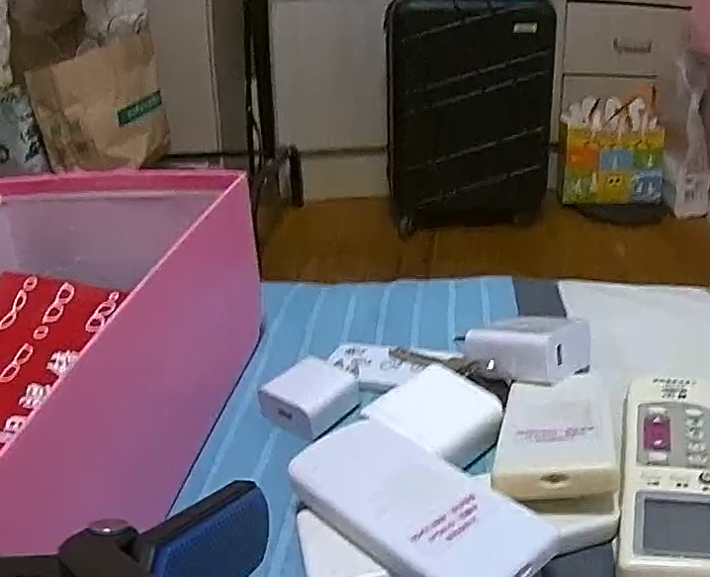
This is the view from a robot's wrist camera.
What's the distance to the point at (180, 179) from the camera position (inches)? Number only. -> 17.3
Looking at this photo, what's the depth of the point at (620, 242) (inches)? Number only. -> 61.8
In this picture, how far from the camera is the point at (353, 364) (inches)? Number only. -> 17.4
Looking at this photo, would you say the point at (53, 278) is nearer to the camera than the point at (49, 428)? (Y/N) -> N.
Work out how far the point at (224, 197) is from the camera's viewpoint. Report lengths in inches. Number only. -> 16.2
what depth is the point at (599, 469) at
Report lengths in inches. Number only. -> 11.5
